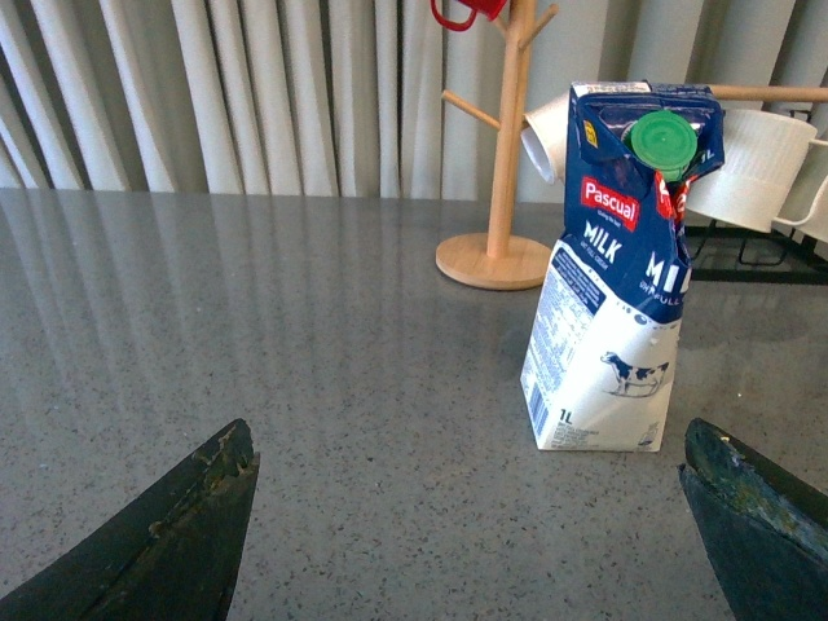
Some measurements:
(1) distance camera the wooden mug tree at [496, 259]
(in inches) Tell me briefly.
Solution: The wooden mug tree at [496, 259] sits 20.7 inches from the camera.
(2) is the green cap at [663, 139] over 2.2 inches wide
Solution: no
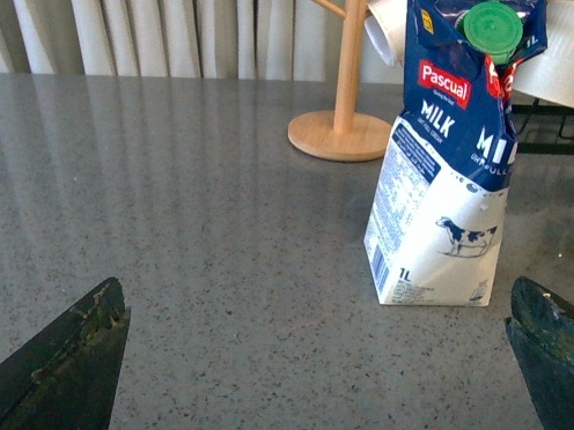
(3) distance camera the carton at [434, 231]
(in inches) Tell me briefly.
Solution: The carton at [434, 231] sits 10.4 inches from the camera.
